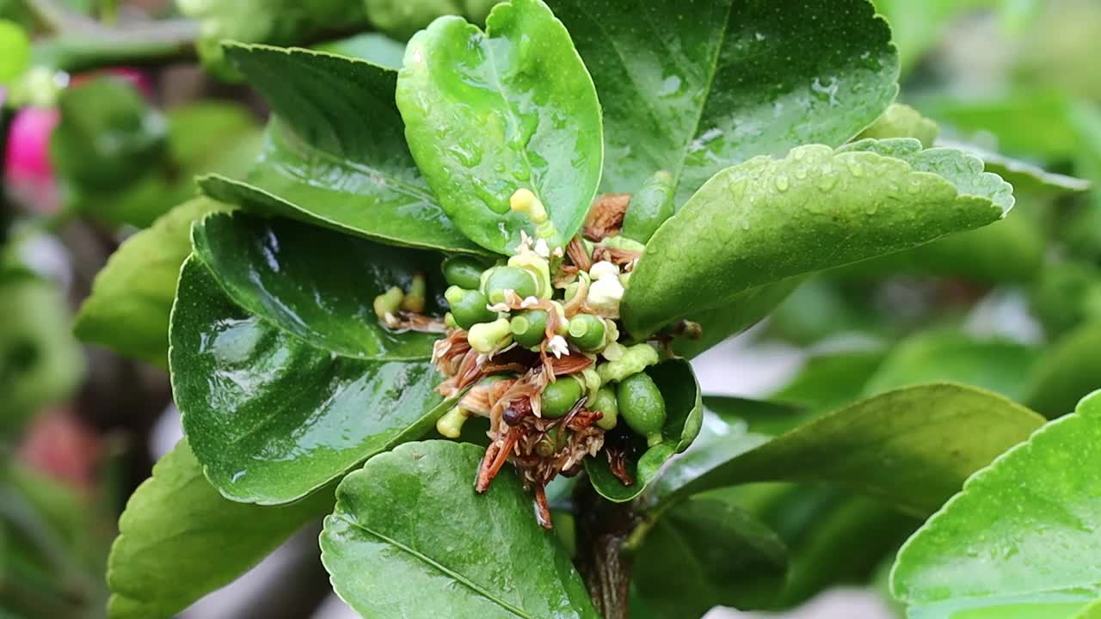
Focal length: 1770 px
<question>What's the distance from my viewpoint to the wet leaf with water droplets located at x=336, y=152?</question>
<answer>Estimated at 0.324 m.</answer>
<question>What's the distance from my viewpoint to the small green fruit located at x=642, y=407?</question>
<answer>Estimated at 0.276 m.</answer>
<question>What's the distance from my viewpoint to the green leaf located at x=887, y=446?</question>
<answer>Estimated at 0.316 m.</answer>
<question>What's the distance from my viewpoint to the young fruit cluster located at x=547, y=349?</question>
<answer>Estimated at 0.274 m.</answer>
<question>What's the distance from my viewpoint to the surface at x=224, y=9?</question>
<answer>Estimated at 0.382 m.</answer>
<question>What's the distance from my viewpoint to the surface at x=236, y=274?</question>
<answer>Estimated at 0.299 m.</answer>
